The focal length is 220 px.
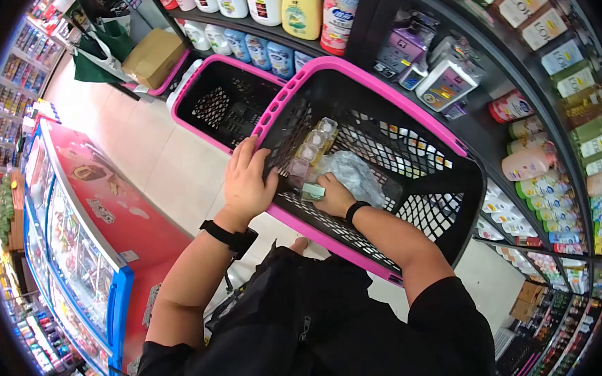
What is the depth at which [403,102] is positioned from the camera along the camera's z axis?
41.8 centimetres

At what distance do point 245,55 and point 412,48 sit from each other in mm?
708

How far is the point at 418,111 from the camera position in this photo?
0.417 meters

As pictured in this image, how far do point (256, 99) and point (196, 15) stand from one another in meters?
0.559

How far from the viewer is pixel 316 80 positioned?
1.567ft

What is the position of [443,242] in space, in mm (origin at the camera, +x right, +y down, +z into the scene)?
(396, 157, 491)

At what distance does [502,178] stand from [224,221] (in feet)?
2.745

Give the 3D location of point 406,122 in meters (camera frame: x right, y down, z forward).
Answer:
(0.262, -0.160, 0.468)

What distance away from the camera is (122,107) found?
47.34 inches

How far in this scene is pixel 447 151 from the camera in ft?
1.498

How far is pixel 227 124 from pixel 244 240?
3.426 feet

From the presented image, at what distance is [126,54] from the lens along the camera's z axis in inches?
26.82

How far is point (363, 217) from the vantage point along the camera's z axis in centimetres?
46.5

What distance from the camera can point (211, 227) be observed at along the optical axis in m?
0.354

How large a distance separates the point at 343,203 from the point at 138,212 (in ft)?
3.835

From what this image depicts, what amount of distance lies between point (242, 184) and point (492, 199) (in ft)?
3.391

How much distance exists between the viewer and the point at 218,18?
56.6cm

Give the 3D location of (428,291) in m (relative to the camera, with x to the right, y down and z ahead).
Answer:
(0.190, 0.158, 0.253)
